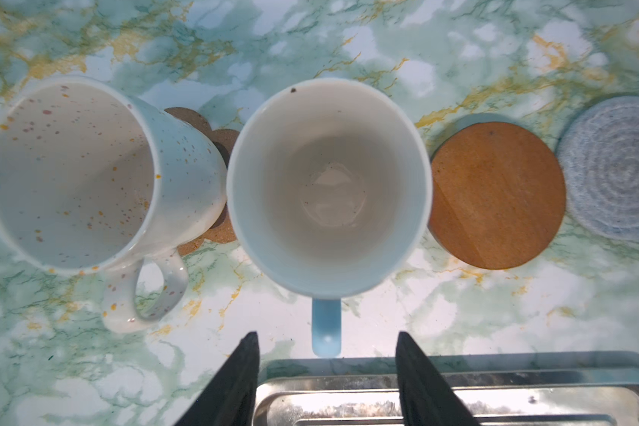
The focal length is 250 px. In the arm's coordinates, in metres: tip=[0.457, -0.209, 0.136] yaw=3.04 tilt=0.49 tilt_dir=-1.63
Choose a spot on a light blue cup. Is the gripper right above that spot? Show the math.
Light blue cup: pixel (328, 175)
Going straight down, the gripper lands at: (324, 322)
Error right in the picture: about 0.002 m
Error up in the picture: about 0.072 m
Picture right, in the arm's axes = (cos(yaw), sin(yaw)) = (cos(3.04), sin(3.04)) = (-0.995, 0.101)
Picture up, in the arm's axes = (-sin(yaw), cos(yaw)) = (-0.101, -0.995)
Move = error right * picture right + error up * picture up = 0.002 * (-0.995, 0.101) + 0.072 * (-0.101, -0.995) = (-0.009, -0.071) m
Target = tip + move = (0.457, -0.209) + (-0.009, -0.071) = (0.448, -0.280) m
Length of the move = sqrt((-0.009)^2 + (-0.071)^2) = 0.072 m
Lined up (within 0.02 m)? 0.072 >= 0.02, so no
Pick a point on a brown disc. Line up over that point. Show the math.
Brown disc: pixel (497, 208)
Going straight down, the gripper lands at: (324, 322)
Error right in the picture: about 0.135 m
Error up in the picture: about 0.046 m
Picture right, in the arm's axes = (cos(yaw), sin(yaw)) = (cos(3.04), sin(3.04)) = (-0.995, 0.101)
Picture up, in the arm's axes = (-sin(yaw), cos(yaw)) = (-0.101, -0.995)
Move = error right * picture right + error up * picture up = 0.135 * (-0.995, 0.101) + 0.046 * (-0.101, -0.995) = (-0.139, -0.032) m
Target = tip + move = (0.457, -0.209) + (-0.139, -0.032) = (0.318, -0.241) m
Length of the move = sqrt((-0.139)^2 + (-0.032)^2) = 0.143 m
Lined up already (within 0.02 m)? 0.143 >= 0.02, so no
